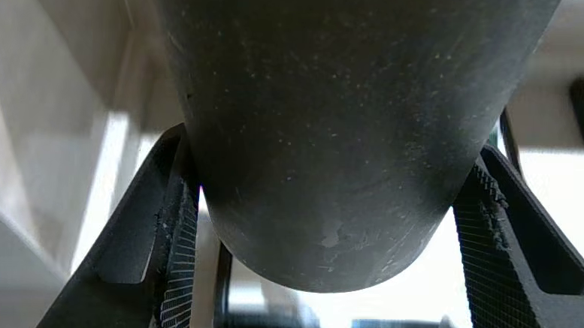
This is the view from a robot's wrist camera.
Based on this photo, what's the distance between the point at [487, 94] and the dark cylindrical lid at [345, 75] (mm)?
23 mm
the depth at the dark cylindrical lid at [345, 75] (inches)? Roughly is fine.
2 in
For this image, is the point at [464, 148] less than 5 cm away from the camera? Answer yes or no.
No
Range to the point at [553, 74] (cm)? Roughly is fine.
49 cm
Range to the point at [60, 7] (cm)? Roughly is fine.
29 cm
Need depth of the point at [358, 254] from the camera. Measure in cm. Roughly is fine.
10 cm
